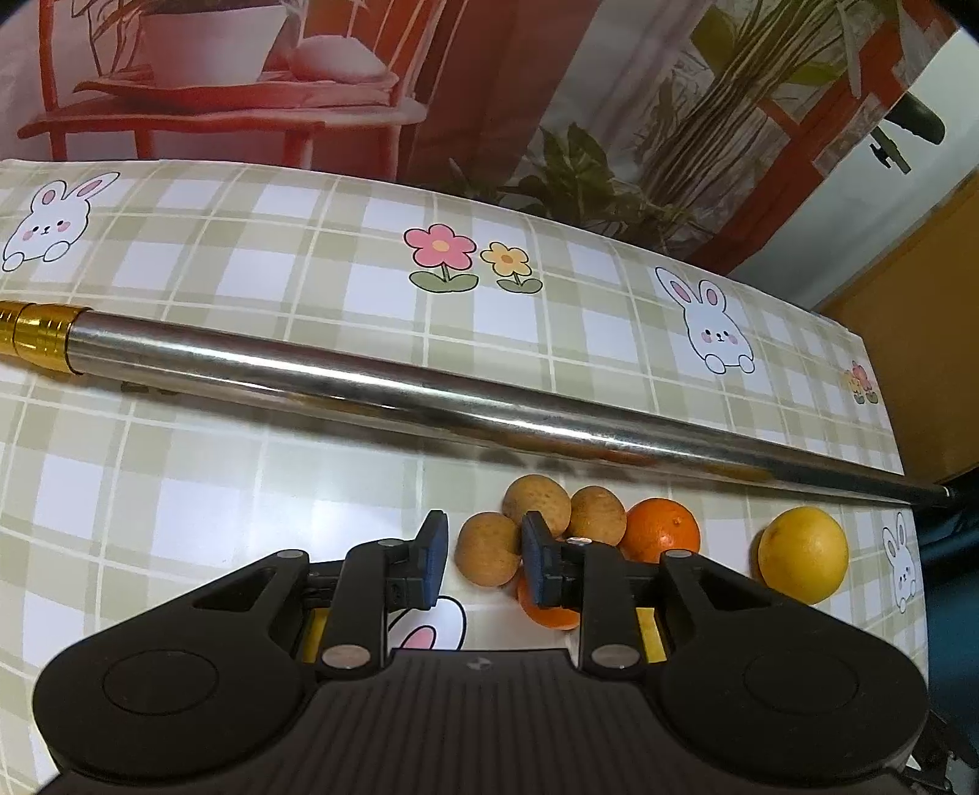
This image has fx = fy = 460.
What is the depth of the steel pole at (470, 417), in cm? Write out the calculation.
Actual size ≈ 2.5 cm
Edges: (466, 441), (477, 379)
Size in the image = √((477 − 466)² + (441 − 379)²) = 63 px
Depth = focal length × actual size / size in the image = 460 × 2.5 / 63 = 18.3 cm
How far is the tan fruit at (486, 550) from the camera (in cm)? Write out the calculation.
Actual size ≈ 2.8 cm
Edges: (486, 512), (486, 587)
Size in the image = 587 − 512 = 75 px
Depth = focal length × actual size / size in the image = 460 × 2.8 / 75 = 17.2 cm
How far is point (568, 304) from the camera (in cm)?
25.1
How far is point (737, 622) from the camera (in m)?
0.06
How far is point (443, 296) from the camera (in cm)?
22.5
